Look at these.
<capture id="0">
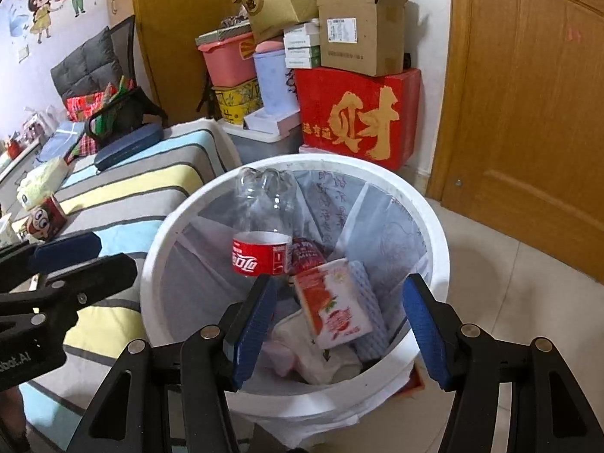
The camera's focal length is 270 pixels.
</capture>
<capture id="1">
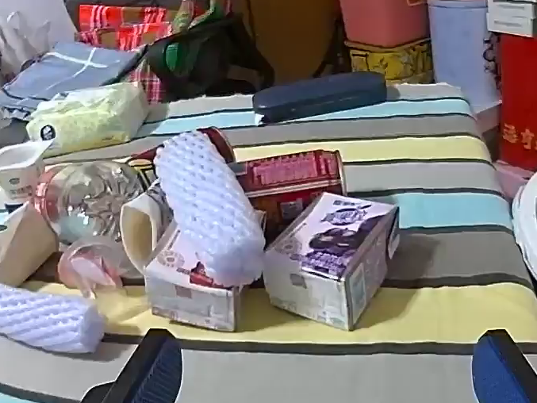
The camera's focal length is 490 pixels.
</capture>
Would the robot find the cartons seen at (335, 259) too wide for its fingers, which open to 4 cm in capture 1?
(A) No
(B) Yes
(B) Yes
